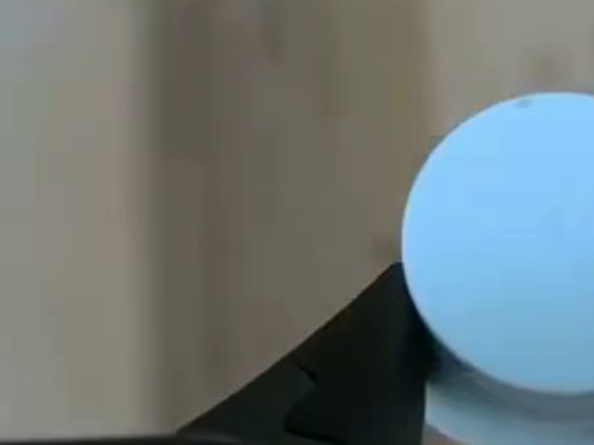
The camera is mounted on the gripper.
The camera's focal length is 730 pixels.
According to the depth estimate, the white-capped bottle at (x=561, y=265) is 7.9 cm from the camera.
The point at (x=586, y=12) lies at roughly 28.6 cm from the camera.
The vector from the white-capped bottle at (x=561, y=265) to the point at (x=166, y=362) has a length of 13.8 cm.
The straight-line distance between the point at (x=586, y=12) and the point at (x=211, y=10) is 19.7 cm.
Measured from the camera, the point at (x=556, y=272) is 7.9 cm away.
